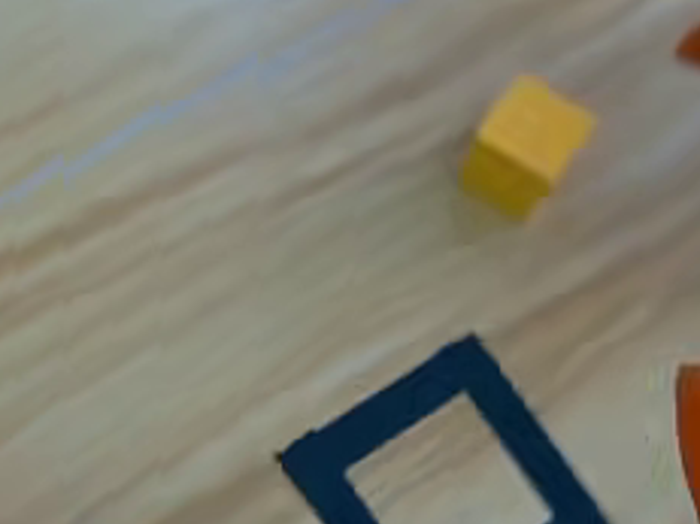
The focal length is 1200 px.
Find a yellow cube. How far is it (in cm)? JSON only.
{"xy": [537, 128], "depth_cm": 49.4}
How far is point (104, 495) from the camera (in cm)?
46.7
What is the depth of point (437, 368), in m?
0.50
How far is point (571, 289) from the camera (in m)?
0.52
